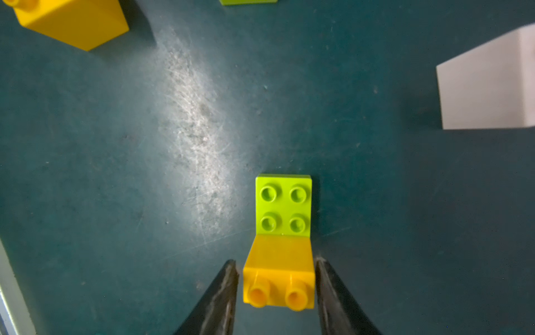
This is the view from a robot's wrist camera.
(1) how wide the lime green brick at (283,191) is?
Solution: Roughly 3.1 centimeters
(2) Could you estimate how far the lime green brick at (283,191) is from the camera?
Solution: Roughly 10.6 centimeters
